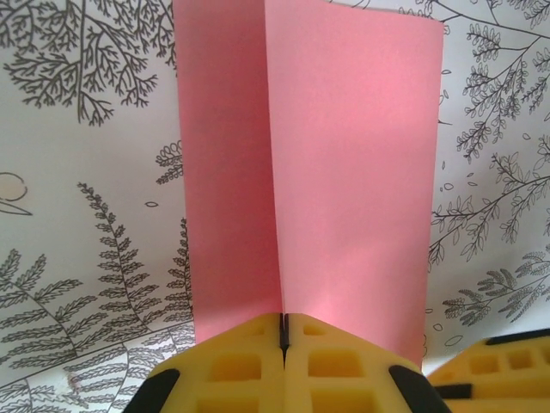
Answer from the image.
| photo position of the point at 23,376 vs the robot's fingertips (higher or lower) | lower |
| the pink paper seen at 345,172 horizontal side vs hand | right |
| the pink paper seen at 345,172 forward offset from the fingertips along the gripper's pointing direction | 1.6 in |
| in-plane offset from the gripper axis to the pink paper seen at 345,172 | right 0.8 in, up 1.3 in |
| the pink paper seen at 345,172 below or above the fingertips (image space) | above |
